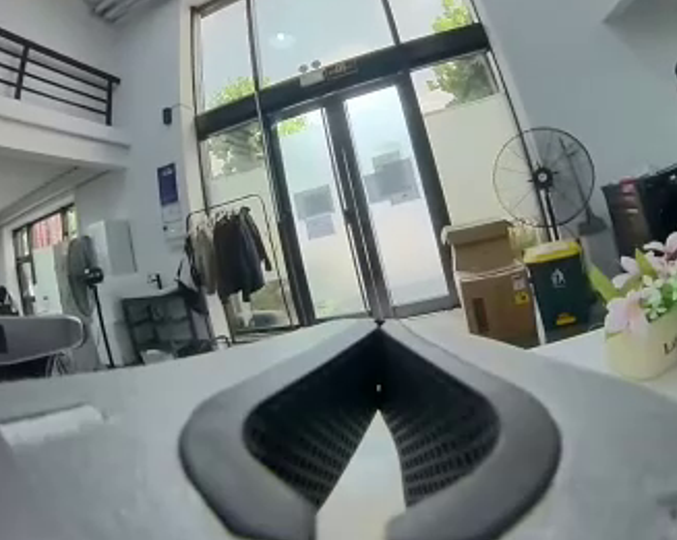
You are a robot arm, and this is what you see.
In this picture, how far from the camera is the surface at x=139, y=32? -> approximately 312 centimetres
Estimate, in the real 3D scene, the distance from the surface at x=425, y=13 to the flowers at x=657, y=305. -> approximately 341 centimetres
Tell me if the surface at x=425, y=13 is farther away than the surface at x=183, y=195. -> no
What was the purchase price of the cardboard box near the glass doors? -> The photo does not reveal what the cardboard box cost.
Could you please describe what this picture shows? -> The picture shows a bright, high-ceilinged room viewed past a dark gripper, with tall glass doors, a rack of clothes, fans, a cardboard box, a bin and a planter of pink and white flowers.
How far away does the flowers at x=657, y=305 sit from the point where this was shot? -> approximately 26 centimetres
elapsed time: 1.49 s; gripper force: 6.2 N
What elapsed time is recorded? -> The recorded elapsed time is 1.49 s.
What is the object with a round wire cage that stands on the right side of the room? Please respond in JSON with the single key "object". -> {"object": "fan"}
